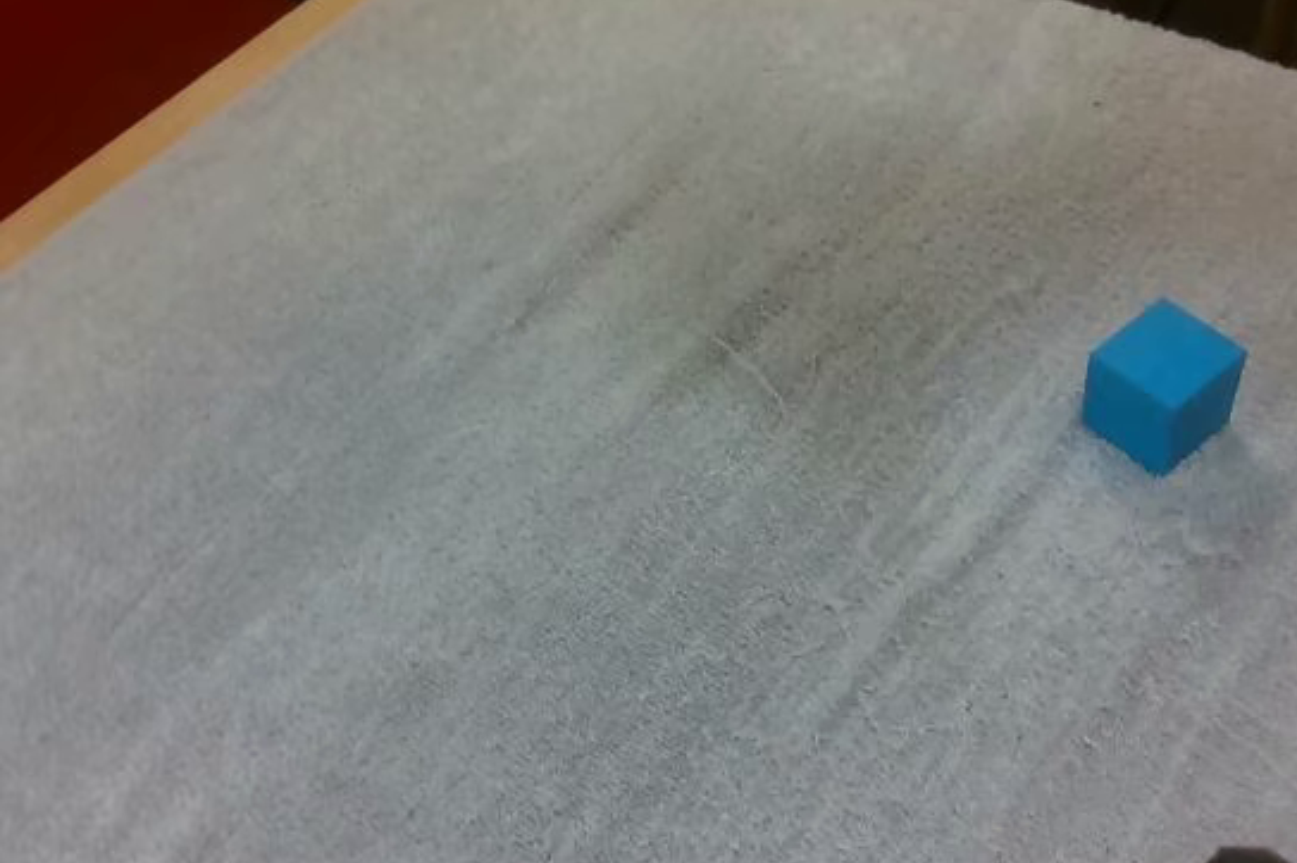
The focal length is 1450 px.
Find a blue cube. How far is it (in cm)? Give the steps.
Location: (1162, 377)
Edges: (1118, 445), (1205, 326)
Apparent size = sqrt((1205 - 1118)^2 + (445 - 326)^2) = 147 px
Real size: about 5.2 cm
Distance = focal length * real size / apparent size = 1450 * 5.2 / 147 = 51.3 cm
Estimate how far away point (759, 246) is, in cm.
62.8
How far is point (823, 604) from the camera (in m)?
0.52
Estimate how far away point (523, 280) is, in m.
0.62
